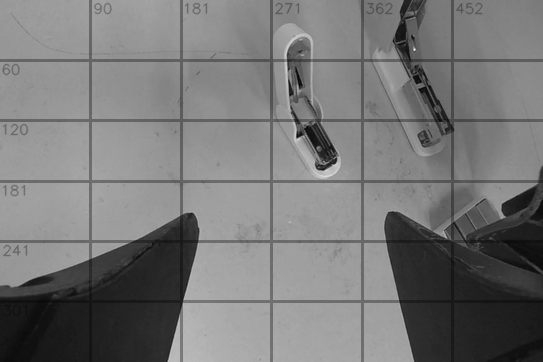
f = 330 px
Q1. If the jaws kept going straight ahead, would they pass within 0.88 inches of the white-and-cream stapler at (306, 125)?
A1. no

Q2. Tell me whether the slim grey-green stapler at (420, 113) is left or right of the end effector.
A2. right

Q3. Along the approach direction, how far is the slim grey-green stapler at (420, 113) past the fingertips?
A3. 5.1 inches

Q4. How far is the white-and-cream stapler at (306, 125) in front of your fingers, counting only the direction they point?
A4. 4.1 inches

